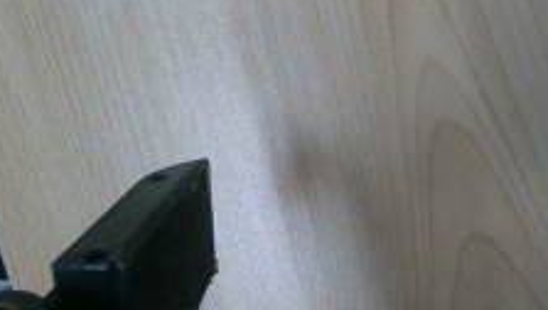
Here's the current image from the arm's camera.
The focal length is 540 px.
The distance between the lens and the surface at (x=362, y=296) is 5.5 inches.
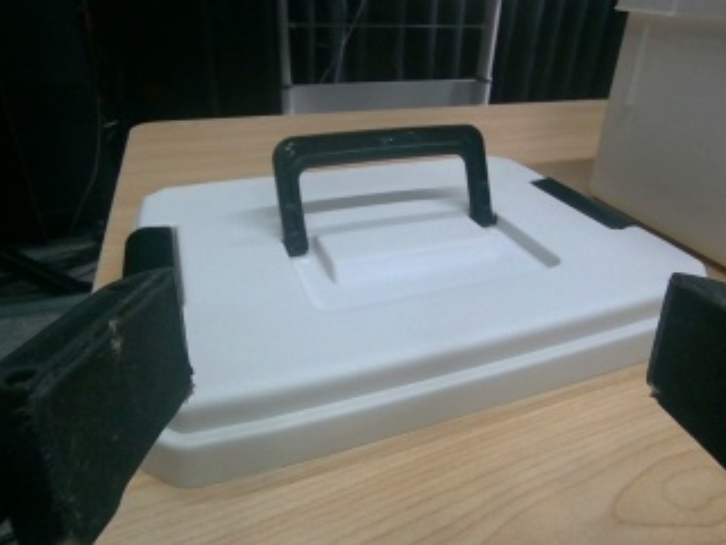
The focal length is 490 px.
The distance between the lens and the surface at (x=586, y=187) is 14.8 inches.
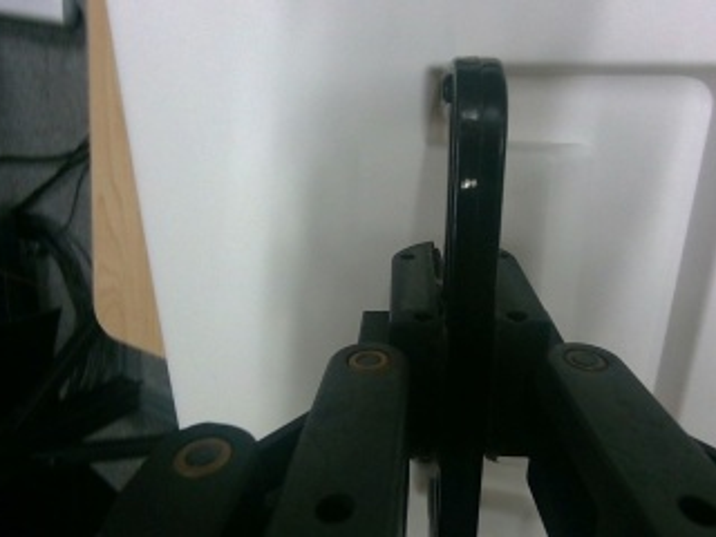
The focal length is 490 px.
The distance between the lens and the surface at (x=72, y=70) is 49.3 inches.
